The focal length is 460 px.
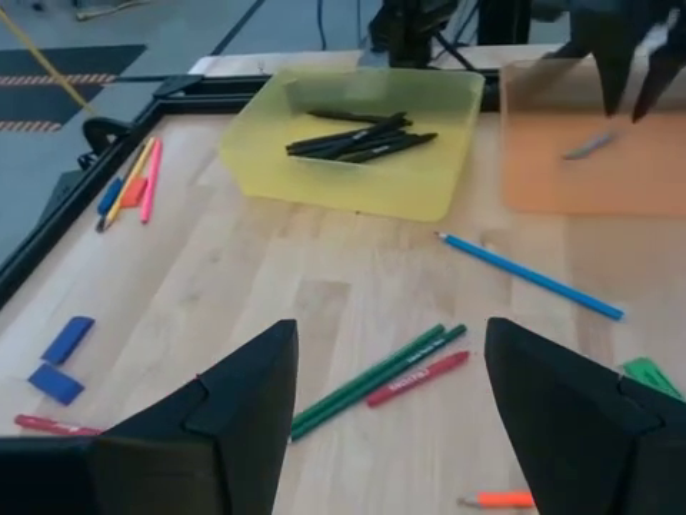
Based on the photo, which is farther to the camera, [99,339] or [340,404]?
[99,339]

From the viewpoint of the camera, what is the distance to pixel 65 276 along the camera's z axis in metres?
0.48

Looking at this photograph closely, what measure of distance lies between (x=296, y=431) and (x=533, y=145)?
1.286ft

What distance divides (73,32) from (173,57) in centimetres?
126.4

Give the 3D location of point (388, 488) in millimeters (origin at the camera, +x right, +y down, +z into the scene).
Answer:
(30, 151, 300)

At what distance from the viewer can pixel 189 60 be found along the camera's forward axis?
117.13 inches

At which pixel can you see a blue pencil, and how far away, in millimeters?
(536,279), 389 millimeters

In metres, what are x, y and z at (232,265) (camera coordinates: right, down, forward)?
(-0.109, 0.008, 0.460)

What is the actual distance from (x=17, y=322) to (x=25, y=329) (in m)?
0.01

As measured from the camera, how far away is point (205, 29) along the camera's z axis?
3.30 metres

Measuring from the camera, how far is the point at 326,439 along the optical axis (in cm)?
32.8

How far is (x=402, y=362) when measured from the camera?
0.35 meters

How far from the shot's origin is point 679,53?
0.33 metres

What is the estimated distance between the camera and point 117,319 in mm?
434

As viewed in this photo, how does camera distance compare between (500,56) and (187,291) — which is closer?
(187,291)

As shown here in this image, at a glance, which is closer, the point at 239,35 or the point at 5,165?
the point at 5,165

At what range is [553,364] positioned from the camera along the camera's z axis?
79mm

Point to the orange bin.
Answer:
(635, 158)

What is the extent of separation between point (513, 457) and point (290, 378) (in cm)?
26.2
